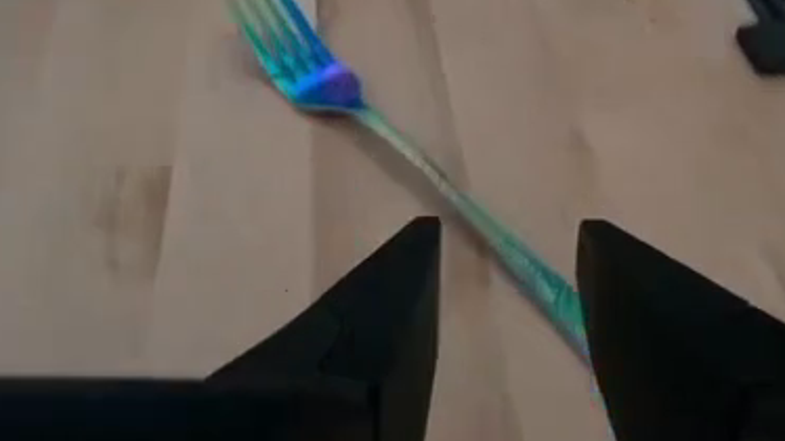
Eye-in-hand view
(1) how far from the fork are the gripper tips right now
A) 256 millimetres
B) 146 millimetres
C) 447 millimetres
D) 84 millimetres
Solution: B
